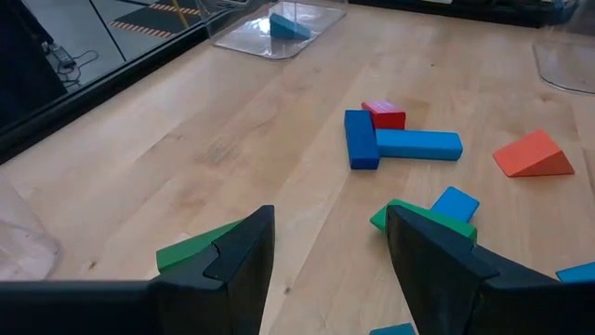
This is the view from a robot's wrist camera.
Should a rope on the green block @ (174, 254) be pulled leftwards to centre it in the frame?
No.

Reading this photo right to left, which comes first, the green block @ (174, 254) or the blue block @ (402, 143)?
The blue block.

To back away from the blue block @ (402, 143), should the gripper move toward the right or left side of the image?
Left.

